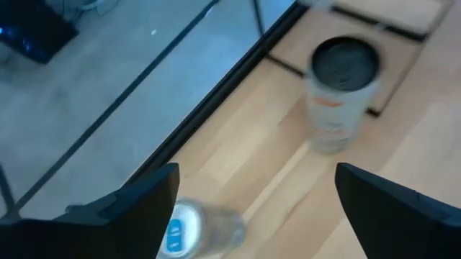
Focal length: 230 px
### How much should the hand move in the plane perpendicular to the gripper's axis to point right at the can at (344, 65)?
Move 76 millimeters to the right and 42 millimeters up.

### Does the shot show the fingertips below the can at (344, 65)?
Yes.

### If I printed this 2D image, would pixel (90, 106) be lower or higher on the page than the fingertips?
In the 2D image, pixel (90, 106) appears higher than the fingertips.

